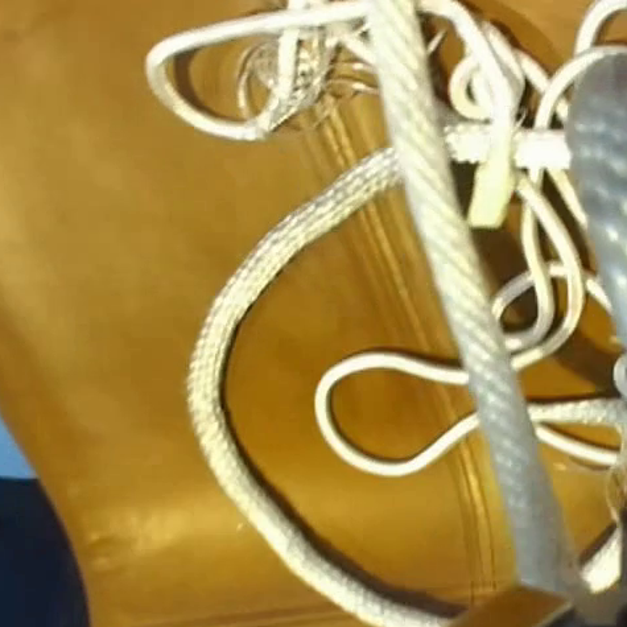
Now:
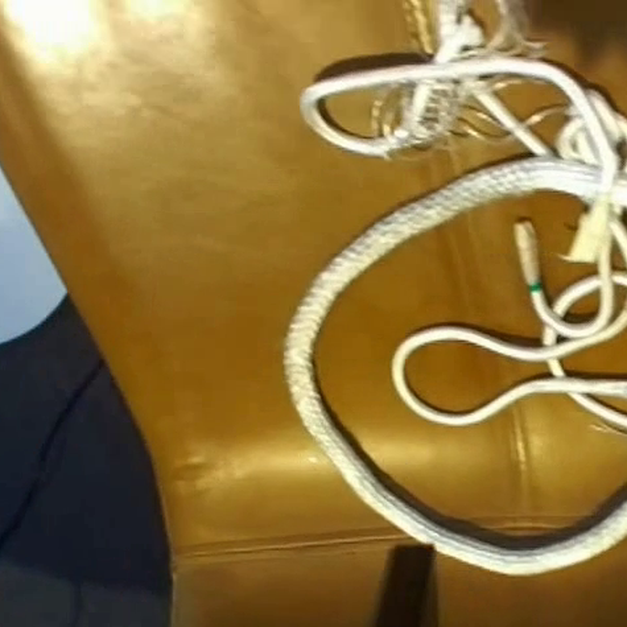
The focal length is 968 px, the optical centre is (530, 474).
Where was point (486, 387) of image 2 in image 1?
[428, 426]
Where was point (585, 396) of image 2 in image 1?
[541, 426]
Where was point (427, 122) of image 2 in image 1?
[298, 84]
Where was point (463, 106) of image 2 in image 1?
[335, 58]
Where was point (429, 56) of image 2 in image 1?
[284, 3]
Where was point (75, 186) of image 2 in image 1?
out of view
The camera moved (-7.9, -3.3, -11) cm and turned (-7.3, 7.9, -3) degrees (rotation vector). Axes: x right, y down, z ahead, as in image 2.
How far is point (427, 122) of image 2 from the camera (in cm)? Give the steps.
In image 1: (298, 84)
Lens distortion: small
With the camera's turn undone = (298, 84) rotated by (7.3, -7.9, 3) degrees = (157, -107)
Disparity in x = 157 − 427 = -270 px
Pixels from centre = 157 − 530 = -373 px
Depth = (focal length × move right − pixels from centre × move ahead) / disparity = (968 × (-7.9) − (-373) × (-11)) / (-270) = (-7647.2 − 4103) / (-270) = -11750.2 / (-270) = 43.5 cm
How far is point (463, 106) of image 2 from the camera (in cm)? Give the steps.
In image 1: (335, 58)
Lens distortion: small
With the camera's turn undone = (335, 58) rotated by (7.3, -7.9, 3) degrees = (200, -132)
Disparity in x = 200 − 463 = -263 px
Pixels from centre = 200 − 530 = -330 px
Depth = (focal length × move right − pixels from centre × move ahead) / disparity = (968 × (-7.9) − (-330) × (-11)) / (-263) = (-7647.2 − 3630) / (-263) = -11277.2 / (-263) = 42.9 cm
